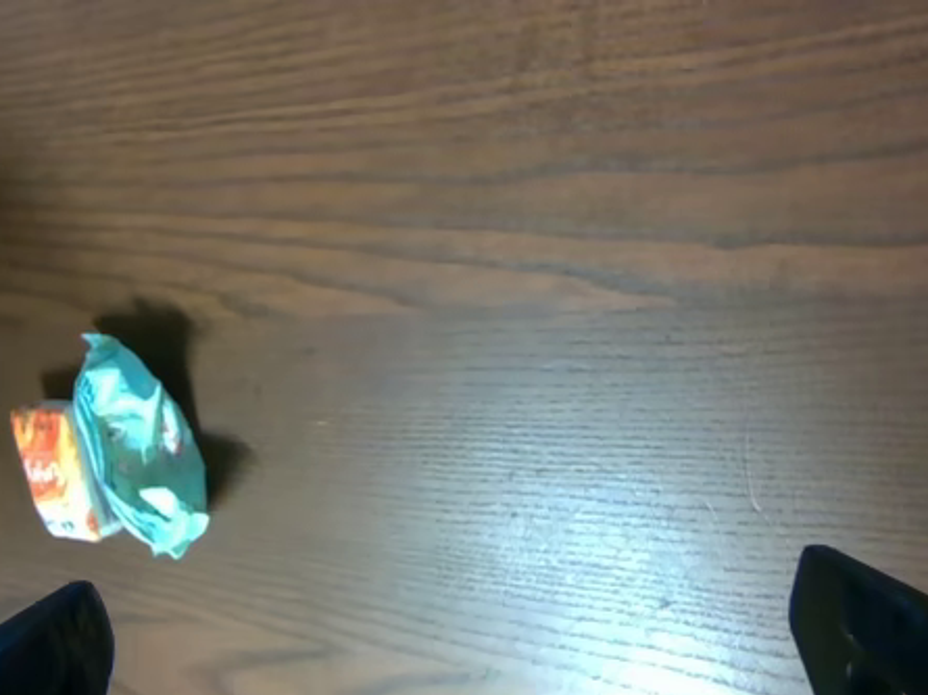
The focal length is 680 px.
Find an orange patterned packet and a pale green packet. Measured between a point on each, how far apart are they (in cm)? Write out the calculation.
Orange patterned packet: pixel (76, 518), depth ≈ 35.8 cm
Pale green packet: pixel (136, 437), depth ≈ 32.9 cm
Offset in the image plane ≈ 6.4 cm
Depth offset = 35.8 - 32.9 = 2.9 cm
Straight-line distance = √(offset in the image plane² + depth offset²) = √(6.4² + 2.9²) = 7.0 cm
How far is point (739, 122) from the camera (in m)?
0.23
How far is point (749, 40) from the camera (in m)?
0.23
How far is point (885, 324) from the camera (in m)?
0.23
